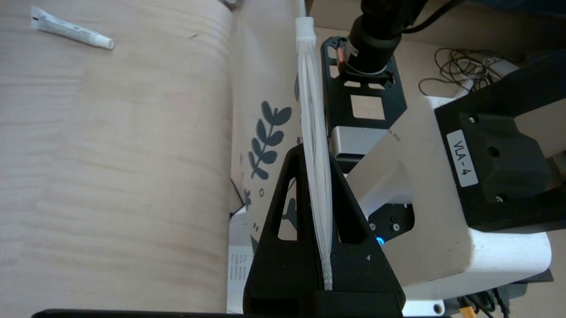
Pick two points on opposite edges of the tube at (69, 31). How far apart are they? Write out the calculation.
Physical size ≈ 8.8 cm
Opposite edges: (30, 16), (111, 49)
Apparent size = √((111 - 30)² + (49 - 16)²) = 87 px
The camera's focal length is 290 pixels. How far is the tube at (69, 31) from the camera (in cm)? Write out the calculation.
Depth = focal length × physical size / apparent size = 290 × 8.8 / 87 = 29.3 cm
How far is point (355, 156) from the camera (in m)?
0.45
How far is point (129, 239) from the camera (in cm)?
20.4
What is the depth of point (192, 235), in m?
0.21
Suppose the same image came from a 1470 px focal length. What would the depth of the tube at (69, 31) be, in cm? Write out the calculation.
Depth = focal length × physical size / apparent size = 1470 × 8.8 / 87 = 148.7 cm
